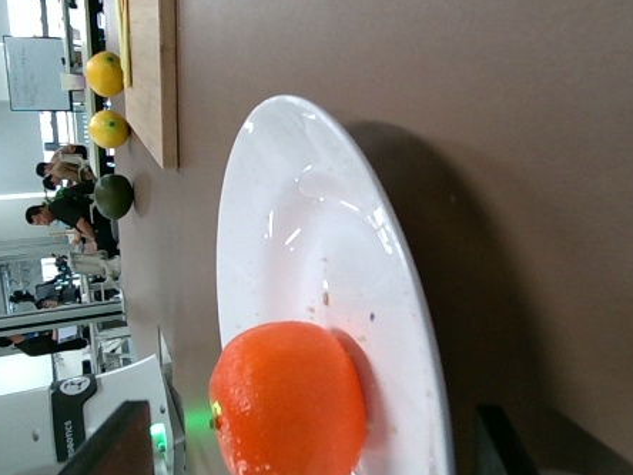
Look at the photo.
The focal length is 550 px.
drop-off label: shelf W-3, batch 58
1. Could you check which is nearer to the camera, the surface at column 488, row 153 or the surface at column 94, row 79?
surface at column 488, row 153
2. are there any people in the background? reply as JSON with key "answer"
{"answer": "yes"}
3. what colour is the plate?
The plate is white.
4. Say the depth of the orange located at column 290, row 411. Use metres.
0.21
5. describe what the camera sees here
A sideways view of a tabletop with a round fruit on a plate up close, more fruit and a wooden board further back, and people in a workspace behind.
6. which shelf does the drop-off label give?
shelf W-3
